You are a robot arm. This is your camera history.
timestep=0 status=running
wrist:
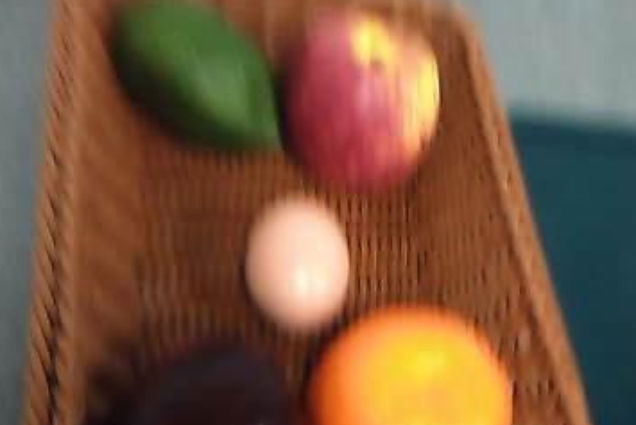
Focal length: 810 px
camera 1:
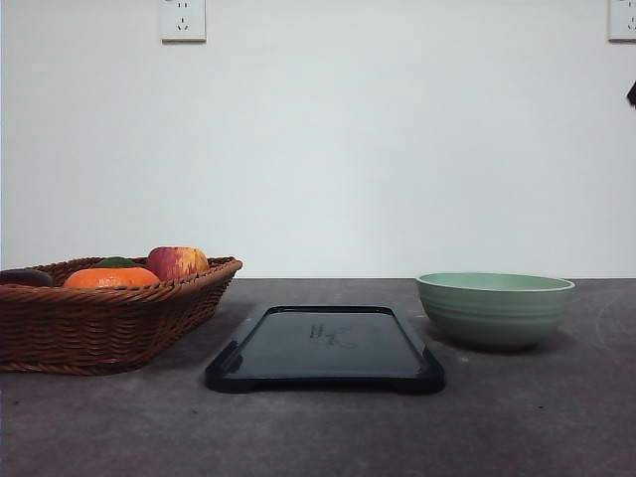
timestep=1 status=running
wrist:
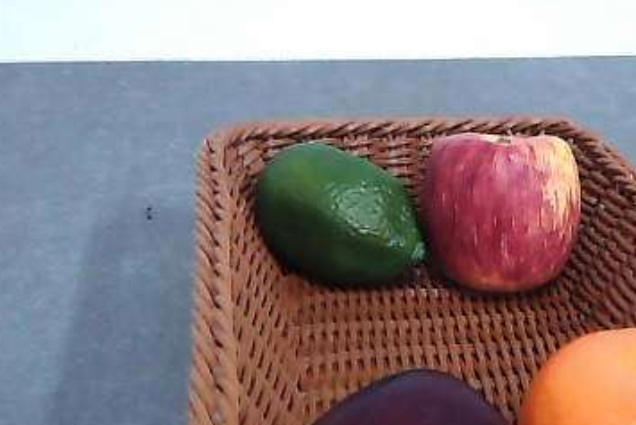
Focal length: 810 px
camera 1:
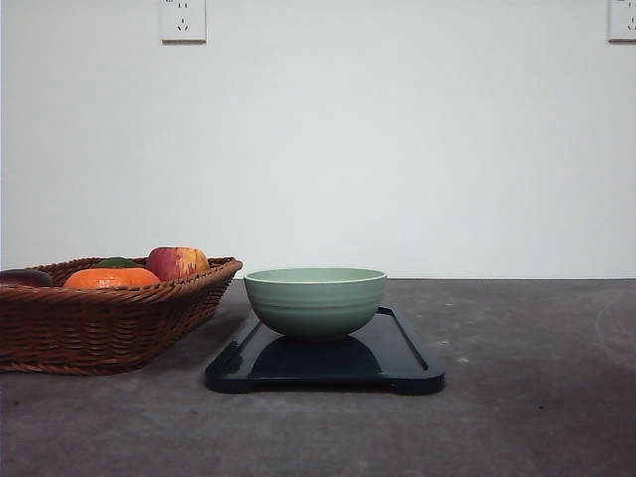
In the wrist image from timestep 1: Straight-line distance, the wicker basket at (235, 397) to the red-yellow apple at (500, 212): 153 mm.
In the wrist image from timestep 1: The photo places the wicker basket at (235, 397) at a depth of 225 mm.
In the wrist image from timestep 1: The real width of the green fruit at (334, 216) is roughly 81 mm.
